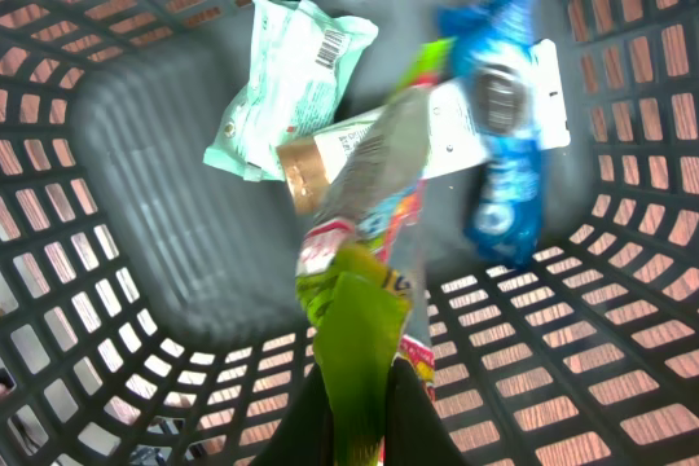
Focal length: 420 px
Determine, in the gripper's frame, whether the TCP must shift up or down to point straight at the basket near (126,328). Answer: Down.
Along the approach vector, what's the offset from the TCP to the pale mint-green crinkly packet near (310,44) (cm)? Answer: Approximately 22.1 centimeters.
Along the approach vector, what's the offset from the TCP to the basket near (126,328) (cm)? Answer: Approximately 16.5 centimeters.
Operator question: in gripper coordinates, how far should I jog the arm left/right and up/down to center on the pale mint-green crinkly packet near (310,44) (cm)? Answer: Left 2.9 centimeters, then up 6.3 centimeters.
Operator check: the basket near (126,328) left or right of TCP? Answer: Left.
